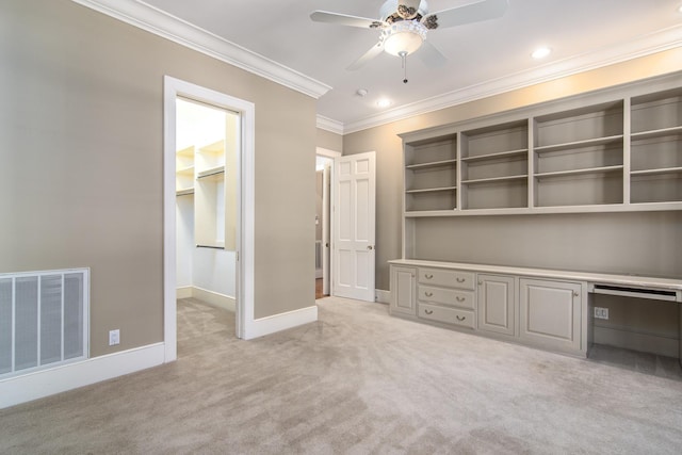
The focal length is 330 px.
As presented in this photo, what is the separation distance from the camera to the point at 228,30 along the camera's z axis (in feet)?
9.71

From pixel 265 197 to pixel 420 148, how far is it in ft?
7.84

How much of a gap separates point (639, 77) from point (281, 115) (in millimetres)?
3613

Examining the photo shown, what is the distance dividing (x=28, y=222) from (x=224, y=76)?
2.04 m

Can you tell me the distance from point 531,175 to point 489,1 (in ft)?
6.98

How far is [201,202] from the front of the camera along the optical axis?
509 centimetres

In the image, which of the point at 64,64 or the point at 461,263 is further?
the point at 461,263

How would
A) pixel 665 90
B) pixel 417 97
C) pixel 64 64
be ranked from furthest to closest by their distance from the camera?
pixel 417 97 > pixel 665 90 > pixel 64 64

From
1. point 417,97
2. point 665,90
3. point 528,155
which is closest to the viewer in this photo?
point 665,90

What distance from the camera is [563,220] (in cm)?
351

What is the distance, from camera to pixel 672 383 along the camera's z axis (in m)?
2.50

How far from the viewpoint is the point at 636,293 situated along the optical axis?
2.68m

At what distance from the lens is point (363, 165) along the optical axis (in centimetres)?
523

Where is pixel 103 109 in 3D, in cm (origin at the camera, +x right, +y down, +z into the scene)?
(-182, -91, 252)

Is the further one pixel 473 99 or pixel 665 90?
pixel 473 99

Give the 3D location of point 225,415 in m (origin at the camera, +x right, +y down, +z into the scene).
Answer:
(-0.73, 1.18, 2.06)

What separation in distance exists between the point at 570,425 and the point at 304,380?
1746 mm

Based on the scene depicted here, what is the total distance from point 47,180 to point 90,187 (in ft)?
0.79

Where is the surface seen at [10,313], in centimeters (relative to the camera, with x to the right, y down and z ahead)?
(-215, 56, 213)

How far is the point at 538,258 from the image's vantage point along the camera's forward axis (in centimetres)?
366

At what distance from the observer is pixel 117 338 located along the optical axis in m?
2.58

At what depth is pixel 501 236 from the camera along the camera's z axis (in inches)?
155

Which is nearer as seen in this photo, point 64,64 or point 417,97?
point 64,64
